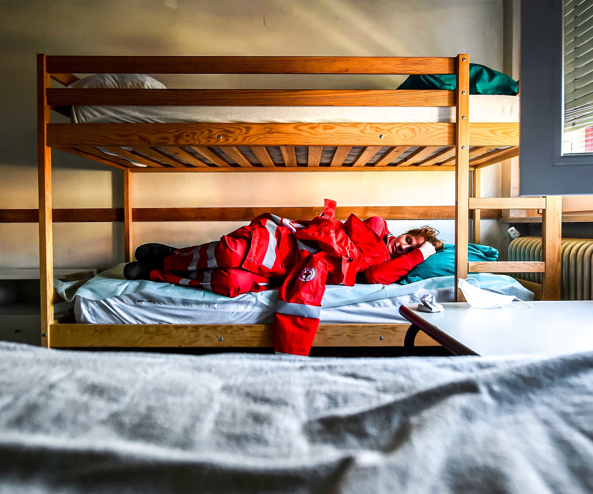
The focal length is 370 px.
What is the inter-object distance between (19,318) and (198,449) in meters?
2.26

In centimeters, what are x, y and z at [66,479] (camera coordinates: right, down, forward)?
(-13, 13, 21)

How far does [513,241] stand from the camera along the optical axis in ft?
7.00

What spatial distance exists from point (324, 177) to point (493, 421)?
2257mm

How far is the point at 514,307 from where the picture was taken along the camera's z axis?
93cm

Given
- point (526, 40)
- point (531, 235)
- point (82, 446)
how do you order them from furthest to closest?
point (531, 235) → point (526, 40) → point (82, 446)

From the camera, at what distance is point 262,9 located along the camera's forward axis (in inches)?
93.2

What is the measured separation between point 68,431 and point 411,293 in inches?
58.8

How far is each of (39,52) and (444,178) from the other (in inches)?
111

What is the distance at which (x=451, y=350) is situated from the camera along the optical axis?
0.65 m

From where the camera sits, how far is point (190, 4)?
237 cm

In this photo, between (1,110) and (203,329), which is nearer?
(203,329)

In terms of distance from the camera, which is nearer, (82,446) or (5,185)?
(82,446)

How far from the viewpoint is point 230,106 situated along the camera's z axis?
1.50 metres

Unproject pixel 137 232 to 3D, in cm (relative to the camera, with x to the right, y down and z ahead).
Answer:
(-107, -10, 247)

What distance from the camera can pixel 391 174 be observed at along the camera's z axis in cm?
246

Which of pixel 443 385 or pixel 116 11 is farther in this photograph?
pixel 116 11

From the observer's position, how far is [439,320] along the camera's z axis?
2.68 ft

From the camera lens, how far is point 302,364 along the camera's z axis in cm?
39

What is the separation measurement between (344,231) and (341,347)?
0.59 metres

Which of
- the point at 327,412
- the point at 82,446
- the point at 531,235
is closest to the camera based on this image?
the point at 82,446

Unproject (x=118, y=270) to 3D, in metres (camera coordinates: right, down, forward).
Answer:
(-0.98, 0.13, 2.02)

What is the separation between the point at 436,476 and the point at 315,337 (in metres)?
1.35
